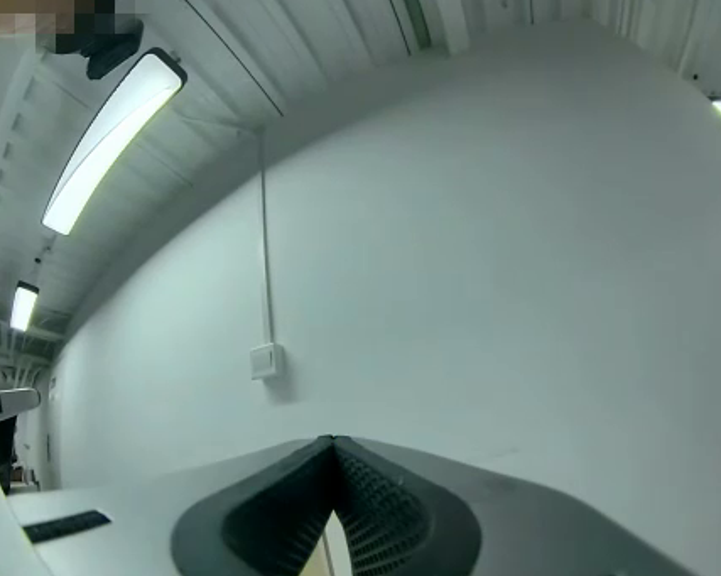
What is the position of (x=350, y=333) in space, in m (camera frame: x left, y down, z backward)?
(0.025, 0.114, -0.627)

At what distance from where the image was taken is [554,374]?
1.425ft

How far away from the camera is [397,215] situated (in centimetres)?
71.0

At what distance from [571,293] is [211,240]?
1271mm

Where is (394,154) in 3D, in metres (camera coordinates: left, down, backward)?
(-0.115, -0.442, -0.808)

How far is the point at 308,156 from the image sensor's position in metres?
0.981

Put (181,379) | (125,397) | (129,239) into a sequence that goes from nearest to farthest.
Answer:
(181,379) → (125,397) → (129,239)

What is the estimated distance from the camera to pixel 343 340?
2.055 ft

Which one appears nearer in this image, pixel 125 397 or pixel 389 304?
pixel 389 304

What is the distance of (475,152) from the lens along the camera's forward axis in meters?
0.700

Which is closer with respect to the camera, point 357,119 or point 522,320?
point 522,320

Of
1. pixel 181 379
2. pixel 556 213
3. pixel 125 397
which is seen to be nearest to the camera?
pixel 556 213

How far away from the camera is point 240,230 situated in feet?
3.163

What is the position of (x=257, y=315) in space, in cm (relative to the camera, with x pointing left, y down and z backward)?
(32.8, 8.3, -76.5)

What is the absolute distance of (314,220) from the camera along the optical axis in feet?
2.699

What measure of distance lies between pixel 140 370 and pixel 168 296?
0.398m

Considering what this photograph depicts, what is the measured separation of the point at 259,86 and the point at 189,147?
527 millimetres

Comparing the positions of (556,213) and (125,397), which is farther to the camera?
(125,397)

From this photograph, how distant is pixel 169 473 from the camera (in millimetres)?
663

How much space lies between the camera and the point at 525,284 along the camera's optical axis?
1.712 feet

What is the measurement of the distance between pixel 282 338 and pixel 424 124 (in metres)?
0.857

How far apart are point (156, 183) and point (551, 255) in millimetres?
1979

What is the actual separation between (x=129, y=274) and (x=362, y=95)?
180.9 centimetres
